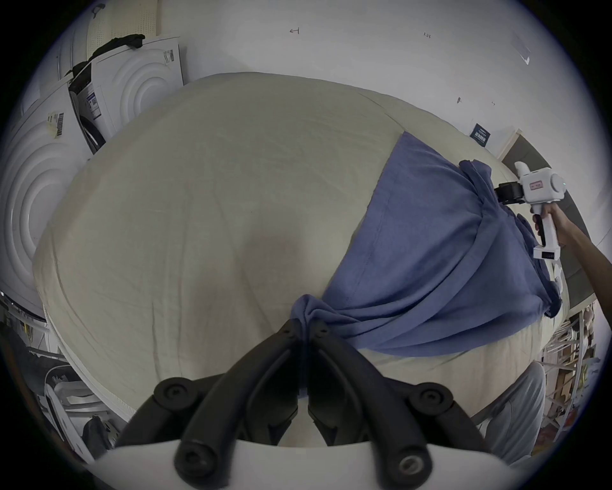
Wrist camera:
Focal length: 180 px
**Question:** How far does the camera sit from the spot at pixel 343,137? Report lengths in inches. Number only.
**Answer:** 10

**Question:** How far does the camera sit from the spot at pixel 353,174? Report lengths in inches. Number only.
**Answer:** 8

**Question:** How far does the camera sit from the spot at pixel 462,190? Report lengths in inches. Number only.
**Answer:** 9

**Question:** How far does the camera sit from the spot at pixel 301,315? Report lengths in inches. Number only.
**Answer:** 5

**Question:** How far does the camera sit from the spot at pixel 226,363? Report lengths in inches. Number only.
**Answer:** 4

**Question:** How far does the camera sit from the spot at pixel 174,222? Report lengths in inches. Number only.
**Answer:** 6

